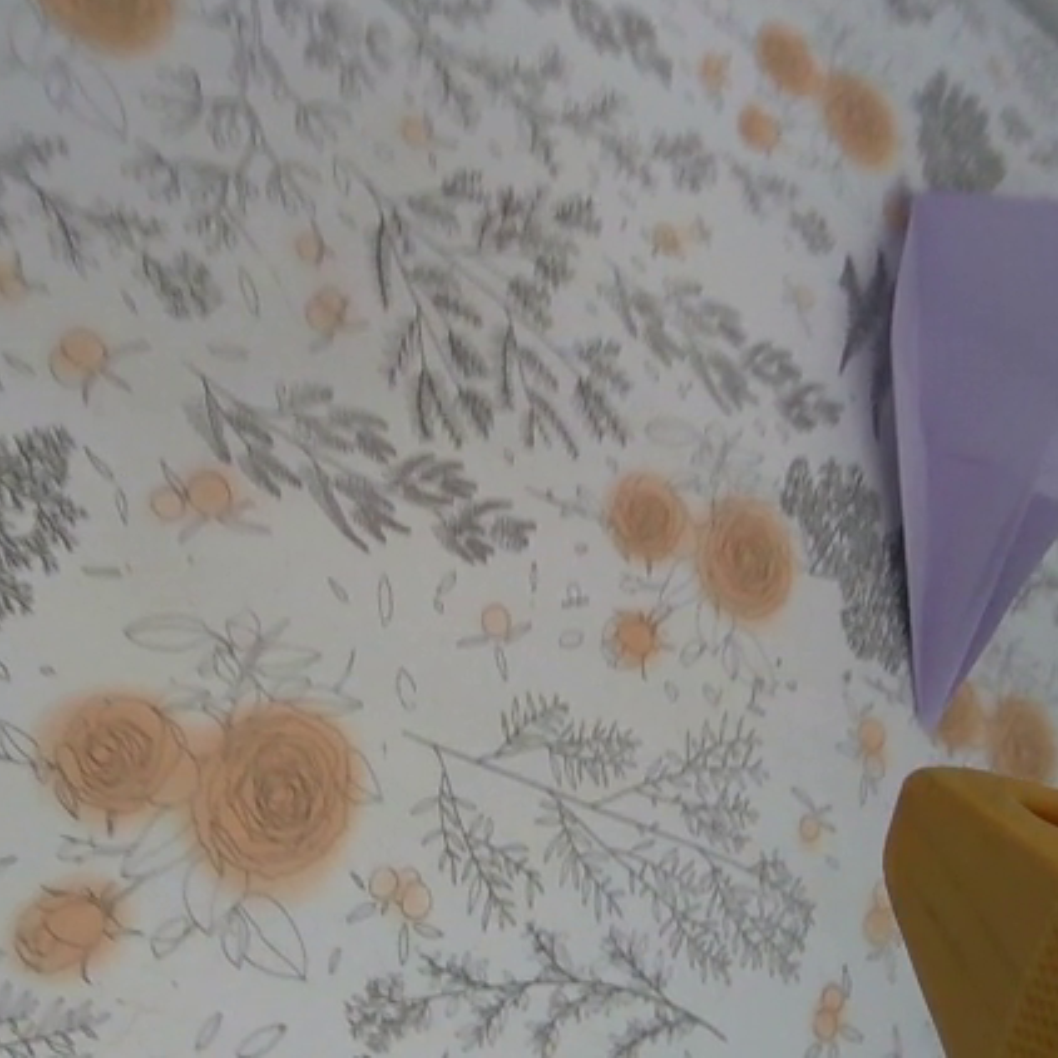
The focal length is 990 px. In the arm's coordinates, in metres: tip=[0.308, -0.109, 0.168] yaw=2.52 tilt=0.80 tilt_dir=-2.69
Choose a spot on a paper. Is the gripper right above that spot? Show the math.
Paper: at (1006, 282)
Going straight down, the gripper lands at: (118, 750)
Gap right in the image ≈ 0.306 m
Gap up in the image ≈ 0.155 m
Image right, in the arm's axes = (cos(yaw), sin(yaw)) = (cos(2.52), sin(2.52)) = (-0.813, 0.582)
Image up, in the arm's axes = (-sin(yaw), cos(yaw)) = (-0.582, -0.813)
Move = gap right × image right + gap up × image up = 0.306 × (-0.813, 0.582) + 0.155 × (-0.582, -0.813) = (-0.339, 0.052) m
New position = tip + move = (0.308, -0.109) + (-0.339, 0.052) = (-0.031, -0.057) m
Length of the move = √((-0.339)² + 0.052²) = 0.343 m
Lined up (within 0.02 m)? 0.343 ≥ 0.02, so no
